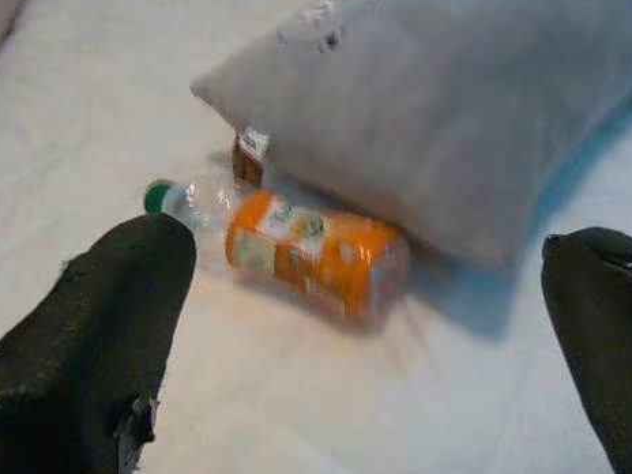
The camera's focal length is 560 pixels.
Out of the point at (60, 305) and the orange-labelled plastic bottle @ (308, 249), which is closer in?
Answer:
The point at (60, 305)
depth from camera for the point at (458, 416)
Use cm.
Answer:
~28.0 cm
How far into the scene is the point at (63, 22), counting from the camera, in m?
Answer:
~0.806 m
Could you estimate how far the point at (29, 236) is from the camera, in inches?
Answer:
~16.4 in
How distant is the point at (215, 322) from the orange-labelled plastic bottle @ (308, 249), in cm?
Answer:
~7.4 cm
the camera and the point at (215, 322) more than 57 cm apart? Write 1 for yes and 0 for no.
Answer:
0
